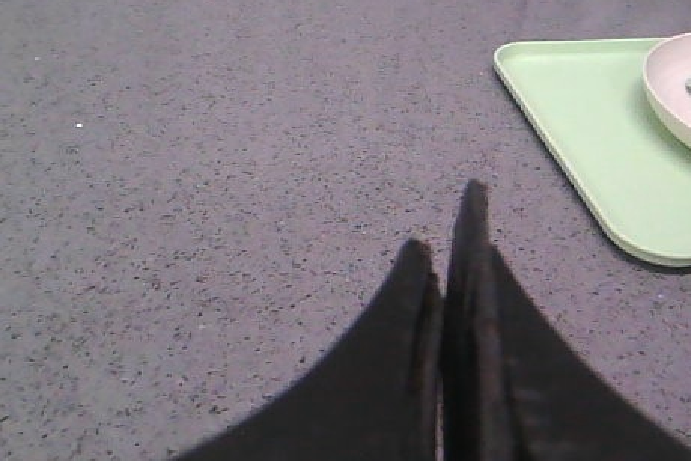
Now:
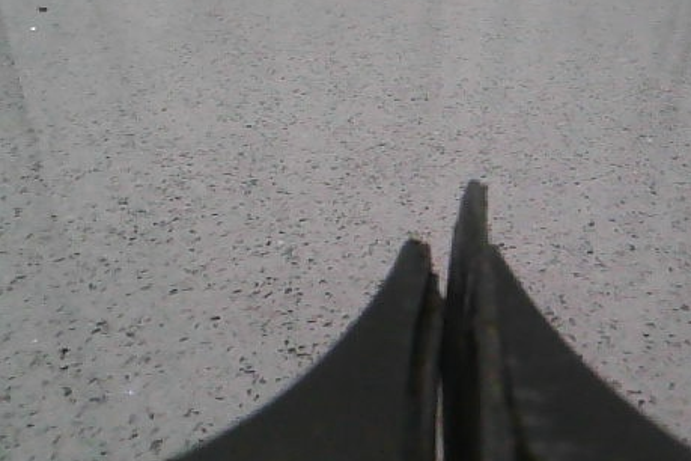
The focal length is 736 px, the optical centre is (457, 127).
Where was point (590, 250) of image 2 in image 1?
hidden
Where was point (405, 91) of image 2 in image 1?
[116, 198]
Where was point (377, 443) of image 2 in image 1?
on the gripper
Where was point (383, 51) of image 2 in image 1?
[92, 137]
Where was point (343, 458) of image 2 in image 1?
on the gripper
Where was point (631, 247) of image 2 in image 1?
hidden
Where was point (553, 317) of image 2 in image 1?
out of view
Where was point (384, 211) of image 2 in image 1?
[90, 388]
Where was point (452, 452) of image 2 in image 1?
on the gripper
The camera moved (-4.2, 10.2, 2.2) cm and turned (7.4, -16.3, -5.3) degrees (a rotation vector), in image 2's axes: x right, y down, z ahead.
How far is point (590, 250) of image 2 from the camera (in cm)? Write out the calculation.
Same point in image 1: hidden, so can't triangulate
Depth: about 27.5 cm
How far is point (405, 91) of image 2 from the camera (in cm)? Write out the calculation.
Same point in image 1: (116, 198)
Lens distortion: small
Without the rotation = (116, 198) rotated by (-7.4, 16.3, 5.3) degrees = (334, 265)
Disparity in y = 265 - 91 = 174 px
Pixels from centre = 265 - 127 = 138 px
Depth = (focal length * move down - pixels from centre * move ahead) / disparity = (736 * 10.2 - 138 * 2.2) / 174 = (7507.2 - 303.6) / 174 = 7203.6 / 174 = 41.4 cm
